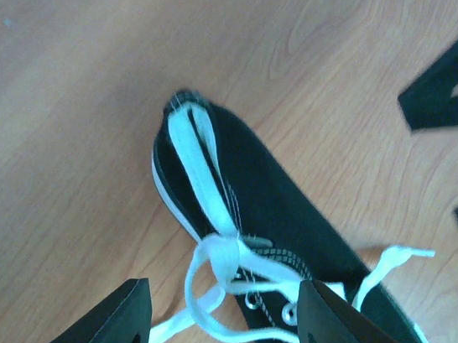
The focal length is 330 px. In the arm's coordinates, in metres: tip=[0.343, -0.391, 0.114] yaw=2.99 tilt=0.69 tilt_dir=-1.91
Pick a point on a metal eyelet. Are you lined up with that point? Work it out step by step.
Metal eyelet: pixel (289, 309)
Going straight down, the gripper lands at: (216, 293)
Error right in the picture ~ 0.035 m
Error up in the picture ~ -0.009 m
Picture right, in the arm's axes = (cos(yaw), sin(yaw)) = (cos(2.99), sin(2.99)) = (-0.989, 0.151)
Picture up, in the arm's axes = (-sin(yaw), cos(yaw)) = (-0.151, -0.989)
Move = error right * picture right + error up * picture up = 0.035 * (-0.989, 0.151) + (-0.009) * (-0.151, -0.989) = (-0.033, 0.014) m
New position = tip + move = (0.343, -0.391) + (-0.033, 0.014) = (0.310, -0.377) m
Distance to move = sqrt((-0.033)**2 + 0.014**2) = 0.036 m
Lined up (within 0.02 m)? 0.036 >= 0.02, so no
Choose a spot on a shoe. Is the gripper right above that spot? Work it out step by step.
Shoe: pixel (265, 240)
Going straight down, the gripper lands at: (216, 293)
Error right in the picture ~ 0.028 m
Error up in the picture ~ 0.021 m
Picture right, in the arm's axes = (cos(yaw), sin(yaw)) = (cos(2.99), sin(2.99)) = (-0.989, 0.151)
Picture up, in the arm's axes = (-sin(yaw), cos(yaw)) = (-0.151, -0.989)
Move = error right * picture right + error up * picture up = 0.028 * (-0.989, 0.151) + 0.021 * (-0.151, -0.989) = (-0.031, -0.017) m
New position = tip + move = (0.343, -0.391) + (-0.031, -0.017) = (0.312, -0.408) m
Distance to move = sqrt((-0.031)**2 + (-0.017)**2) = 0.035 m
Lined up (within 0.02 m)? 0.035 >= 0.02, so no
